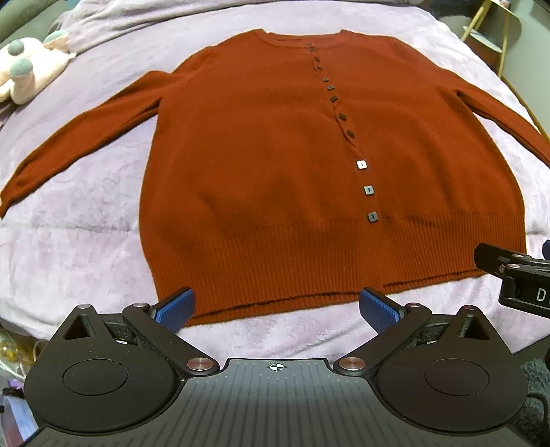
At what distance from the camera does pixel (264, 319) appear (metres)?
0.220 metres
What's the distance from my viewpoint to pixel (355, 135) (metres)?
0.276 metres
If you measured straight from pixel (296, 128) to pixel (419, 326) with a ruler, what would you get (metres)?
0.259 metres
At what distance from the camera does pixel (166, 253) appear (metres)?
0.233 metres
What depth would a depth sensor at the camera report for pixel (419, 326) (metres)?
0.071 metres
Judge whether pixel (430, 306) lies more than 0.3 metres away from the camera.
No
need distance pixel (430, 306) to pixel (166, 253)
[metres]
0.270 metres
